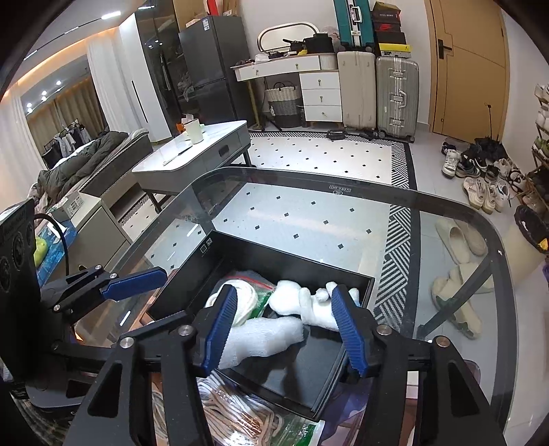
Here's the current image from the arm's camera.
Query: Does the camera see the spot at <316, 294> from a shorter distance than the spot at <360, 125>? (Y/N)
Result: Y
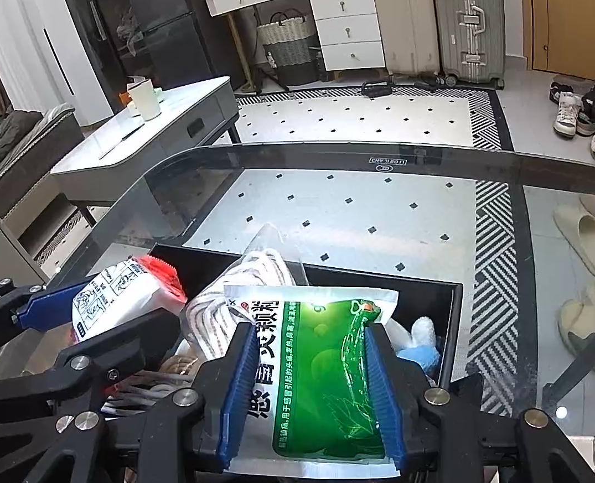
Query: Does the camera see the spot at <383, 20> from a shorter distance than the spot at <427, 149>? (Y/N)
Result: N
